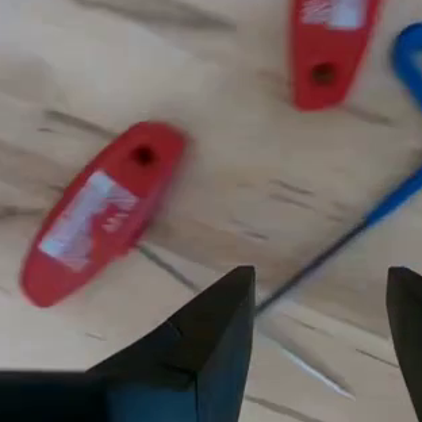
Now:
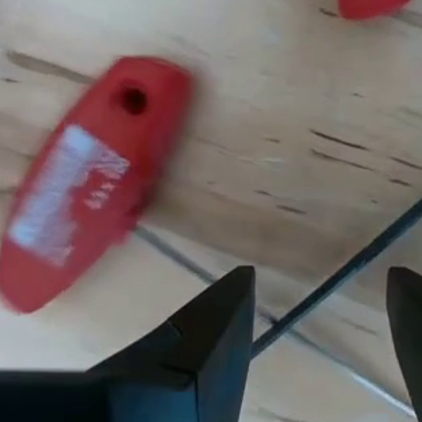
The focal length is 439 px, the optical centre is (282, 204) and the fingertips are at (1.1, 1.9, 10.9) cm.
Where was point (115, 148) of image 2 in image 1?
[128, 187]
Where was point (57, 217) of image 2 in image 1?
[80, 235]
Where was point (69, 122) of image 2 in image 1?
[95, 167]
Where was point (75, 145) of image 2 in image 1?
[98, 184]
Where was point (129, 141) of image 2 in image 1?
[138, 183]
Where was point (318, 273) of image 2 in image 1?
[273, 283]
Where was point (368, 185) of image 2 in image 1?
[312, 220]
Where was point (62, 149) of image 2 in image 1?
[89, 187]
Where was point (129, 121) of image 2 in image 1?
[139, 169]
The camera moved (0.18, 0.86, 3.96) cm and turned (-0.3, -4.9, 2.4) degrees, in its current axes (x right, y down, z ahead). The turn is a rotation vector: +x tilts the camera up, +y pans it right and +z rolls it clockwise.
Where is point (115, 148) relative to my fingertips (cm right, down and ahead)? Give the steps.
Same point in image 1: (128, 187)
Lens distortion: small
Corrected for the turn = (128, 187) rotated by (0.3, 4.9, -2.4) degrees = (168, 191)
Disparity in x = 168 − 115 = 53 px
Pixels from centre = 168 − 282 = -114 px
Depth = (focal length × move right − pixels from centre × move ahead) / disparity = (439 × 0.18 − (-114) × 3.96) / 53 = (79.02 − (-451.44)) / 53 = 530.46 / 53 = 10.0 cm
Right of the camera = (x − centre x) × depth / focal length = (115 − 282) × 10.0 / 439 = -3.8 cm
Down from the camera = (y − centre y) × depth / focal length = (148 − 204) × 10.0 / 439 = -1.3 cm
From the fingertips = (right, down, depth) − fingertips = (-3.8, -1.3, 10.0) − (1.1, 1.9, 10.9) = (-4.9, -3.2, -0.9) cm
Between the fingers? no
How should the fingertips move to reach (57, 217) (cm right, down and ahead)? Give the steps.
Same point in image 1: (80, 235)
Lens distortion: small
Corrected for the turn = (80, 235) rotated by (0.3, 4.9, -2.4) degrees = (125, 239)
Disparity in x = 125 − 57 = 68 px
Pixels from centre = 125 − 282 = -157 px
Depth = (focal length × move right − pixels from centre × move ahead) / disparity = (439 × 0.18 − (-157) × 3.96) / 68 = (79.02 − (-621.72)) / 68 = 700.74 / 68 = 10.3 cm
Right of the camera = (x − centre x) × depth / focal length = (57 − 282) × 10.3 / 439 = -5.3 cm
Down from the camera = (y − centre y) × depth / focal length = (217 − 204) × 10.3 / 439 = 0.3 cm
From the fingertips = (right, down, depth) − fingertips = (-5.3, 0.3, 10.3) − (1.1, 1.9, 10.9) = (-6.4, -1.6, -0.6) cm
Between the fingers? no
